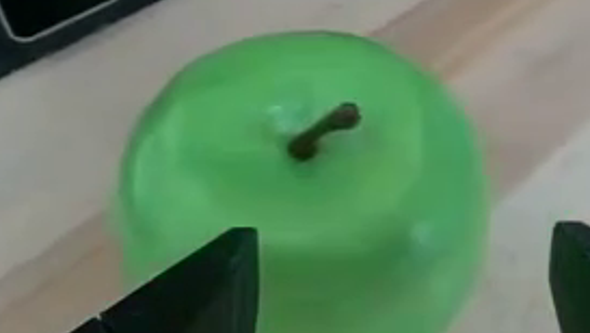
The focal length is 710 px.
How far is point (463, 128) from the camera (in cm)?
13.8
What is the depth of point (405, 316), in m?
0.128
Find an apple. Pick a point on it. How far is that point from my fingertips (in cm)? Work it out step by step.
Where the fingertips would meet: pixel (421, 265), depth ≈ 10.9 cm
Apple: pixel (305, 141), depth ≈ 12.9 cm
Ahead = object depth − fingertip depth = 12.9 − 10.9 = 2.0 cm
Right of the fingertips ≈ -1.9 cm
Down from the fingertips ≈ -1.9 cm
Total distance = √(ahead² + right² + down²) = √(2.0² + (-1.9)² + (-1.9)²) = 3.3 cm
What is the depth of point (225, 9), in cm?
25.7
